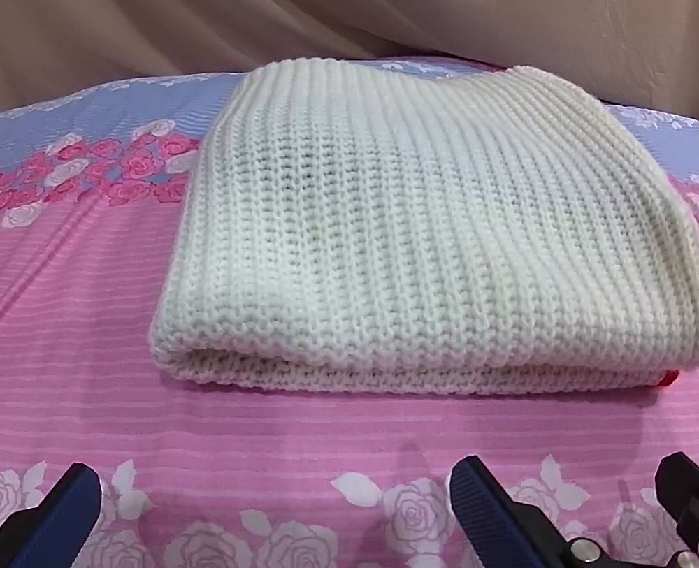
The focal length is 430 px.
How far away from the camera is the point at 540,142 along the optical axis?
0.189 metres

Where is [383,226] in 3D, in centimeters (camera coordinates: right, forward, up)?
(1.2, 15.0, 2.0)

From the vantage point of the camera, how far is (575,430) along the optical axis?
14.4 cm

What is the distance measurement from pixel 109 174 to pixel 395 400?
0.253 m

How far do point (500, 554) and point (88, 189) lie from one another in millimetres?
310

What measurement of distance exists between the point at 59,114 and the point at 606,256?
0.498 meters

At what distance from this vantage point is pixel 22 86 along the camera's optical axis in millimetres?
480

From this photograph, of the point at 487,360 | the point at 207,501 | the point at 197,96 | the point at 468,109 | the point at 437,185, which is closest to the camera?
the point at 207,501

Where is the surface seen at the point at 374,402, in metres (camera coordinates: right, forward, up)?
(0.010, 0.150, -0.042)

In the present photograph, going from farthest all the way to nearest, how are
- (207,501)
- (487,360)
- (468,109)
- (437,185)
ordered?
1. (468,109)
2. (437,185)
3. (487,360)
4. (207,501)

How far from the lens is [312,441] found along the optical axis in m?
0.135

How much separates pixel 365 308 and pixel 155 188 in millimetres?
193

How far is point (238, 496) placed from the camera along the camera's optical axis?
118mm

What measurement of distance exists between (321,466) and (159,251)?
143mm

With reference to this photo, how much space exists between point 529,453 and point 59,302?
0.710 feet

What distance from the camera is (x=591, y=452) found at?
0.137 m

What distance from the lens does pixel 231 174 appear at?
0.155m

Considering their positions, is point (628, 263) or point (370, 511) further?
point (628, 263)

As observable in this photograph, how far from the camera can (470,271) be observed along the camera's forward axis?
0.138 meters

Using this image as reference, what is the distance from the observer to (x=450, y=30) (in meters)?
0.490

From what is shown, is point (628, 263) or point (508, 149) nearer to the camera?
point (628, 263)

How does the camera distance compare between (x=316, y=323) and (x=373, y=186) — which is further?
(x=373, y=186)

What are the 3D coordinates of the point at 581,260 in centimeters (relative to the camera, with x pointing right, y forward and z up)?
(9.0, 14.8, 1.2)
